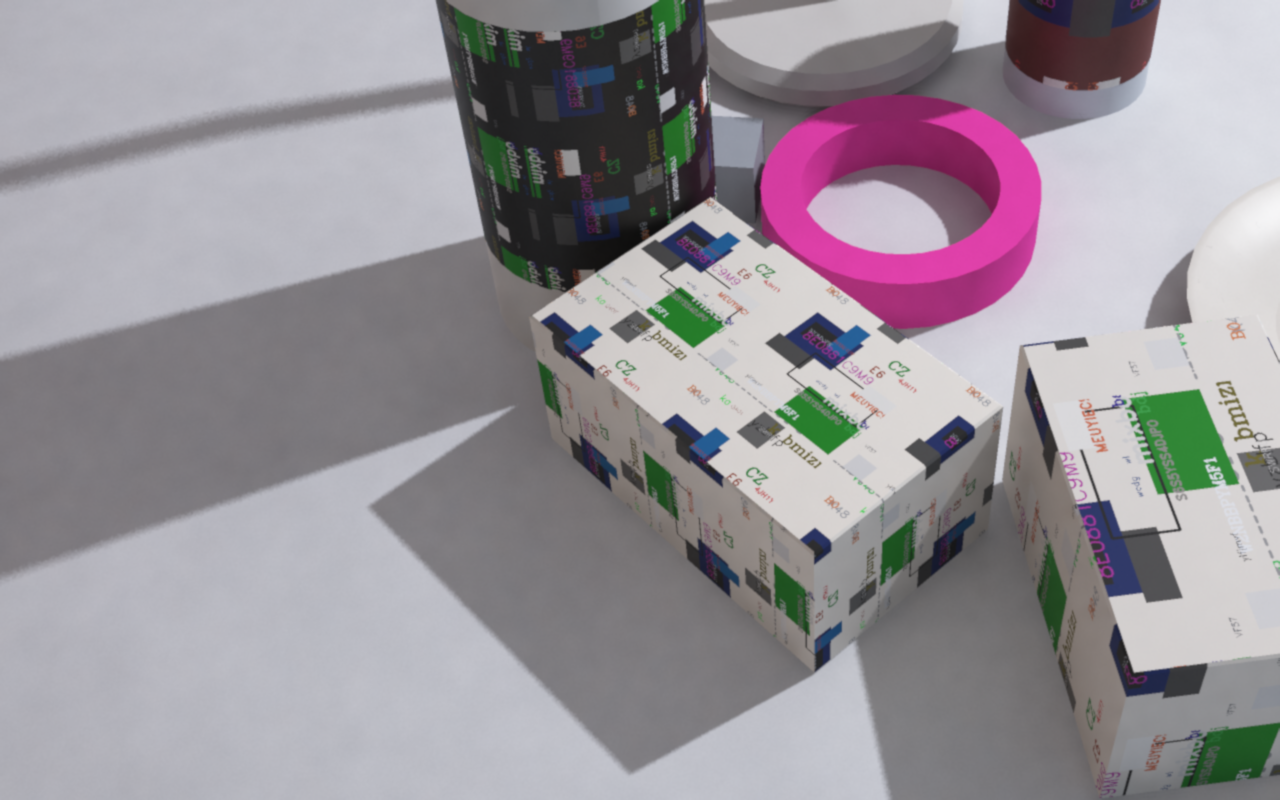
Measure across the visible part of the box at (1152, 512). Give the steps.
True size ~ 13.9 cm
Opposite edges: (1129, 331), (1188, 786)
Size in pixels = sqrt((1188 - 1129)**2 + (786 - 331)**2) = 459 px
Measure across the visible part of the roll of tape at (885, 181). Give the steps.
True size ~ 10.9 cm
Opposite edges: (802, 122), (1020, 278)
Size in pixels = sqrt((1020 - 802)**2 + (278 - 122)**2) = 268 px
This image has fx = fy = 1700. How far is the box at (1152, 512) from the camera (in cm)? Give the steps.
Depth = focal length * true size / size in pixels = 1700 * 13.9 / 459 = 51.5 cm
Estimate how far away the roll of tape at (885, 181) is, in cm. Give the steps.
Depth = focal length * true size / size in pixels = 1700 * 10.9 / 268 = 69.1 cm
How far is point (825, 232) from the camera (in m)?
0.641
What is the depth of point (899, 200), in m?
0.684
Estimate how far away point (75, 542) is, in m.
0.604
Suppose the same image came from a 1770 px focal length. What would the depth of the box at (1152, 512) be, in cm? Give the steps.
Depth = focal length * true size / size in pixels = 1770 * 13.9 / 459 = 53.6 cm
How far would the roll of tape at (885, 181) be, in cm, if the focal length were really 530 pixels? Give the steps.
Depth = focal length * true size / size in pixels = 530 * 10.9 / 268 = 21.6 cm
